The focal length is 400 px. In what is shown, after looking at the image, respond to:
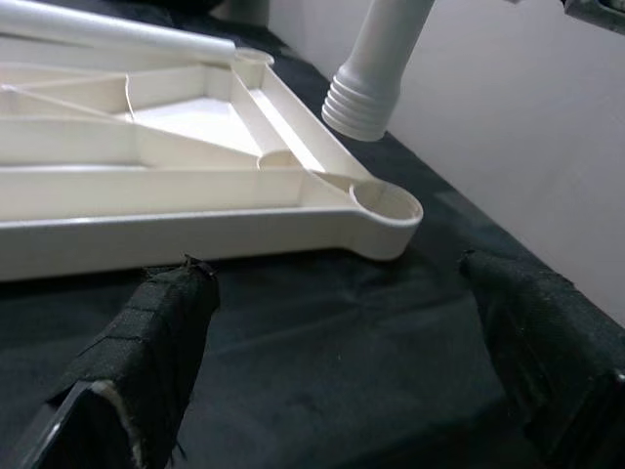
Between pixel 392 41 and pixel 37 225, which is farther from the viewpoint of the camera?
pixel 392 41

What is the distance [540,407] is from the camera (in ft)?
0.228

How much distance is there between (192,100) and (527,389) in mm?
435

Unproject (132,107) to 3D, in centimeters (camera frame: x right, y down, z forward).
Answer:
(-16.9, -11.9, 36.6)

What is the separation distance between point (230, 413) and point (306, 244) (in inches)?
4.59

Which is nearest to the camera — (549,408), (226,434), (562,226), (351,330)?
(549,408)

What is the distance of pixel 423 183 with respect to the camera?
1.419 feet

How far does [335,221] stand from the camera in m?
0.265

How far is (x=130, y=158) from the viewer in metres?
0.298

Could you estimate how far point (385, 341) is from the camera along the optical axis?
0.240m

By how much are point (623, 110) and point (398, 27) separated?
23.6cm

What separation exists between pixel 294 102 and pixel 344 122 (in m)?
0.170

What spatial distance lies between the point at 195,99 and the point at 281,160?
17.7 centimetres

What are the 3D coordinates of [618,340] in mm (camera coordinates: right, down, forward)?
(48, 16, 61)

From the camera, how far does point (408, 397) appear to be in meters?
0.212

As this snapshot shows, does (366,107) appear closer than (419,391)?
No

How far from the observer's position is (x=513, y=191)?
42.8 centimetres

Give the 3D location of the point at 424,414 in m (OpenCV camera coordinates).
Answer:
(0.058, 0.094, 0.207)

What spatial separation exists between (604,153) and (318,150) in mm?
262

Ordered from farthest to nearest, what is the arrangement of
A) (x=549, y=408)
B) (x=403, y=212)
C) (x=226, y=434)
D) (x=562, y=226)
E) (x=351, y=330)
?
1. (x=562, y=226)
2. (x=403, y=212)
3. (x=351, y=330)
4. (x=226, y=434)
5. (x=549, y=408)

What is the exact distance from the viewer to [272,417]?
0.629 ft

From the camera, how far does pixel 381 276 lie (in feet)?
0.942
